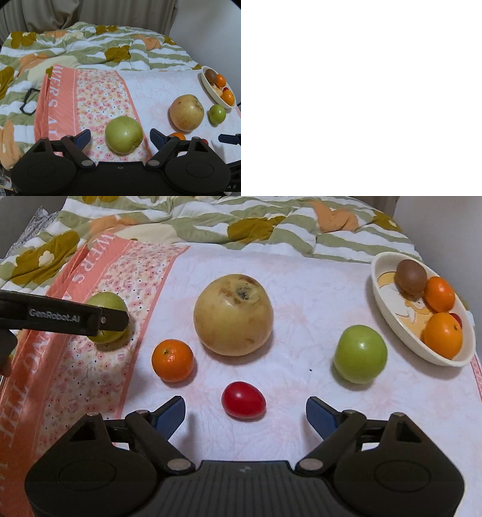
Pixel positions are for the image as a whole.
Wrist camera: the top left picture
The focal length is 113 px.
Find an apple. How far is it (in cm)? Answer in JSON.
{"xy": [124, 134], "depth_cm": 13.7}
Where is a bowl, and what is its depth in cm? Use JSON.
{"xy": [214, 92], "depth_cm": 24.8}
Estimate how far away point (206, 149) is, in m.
0.067
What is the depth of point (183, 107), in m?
0.173
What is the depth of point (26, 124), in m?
0.324
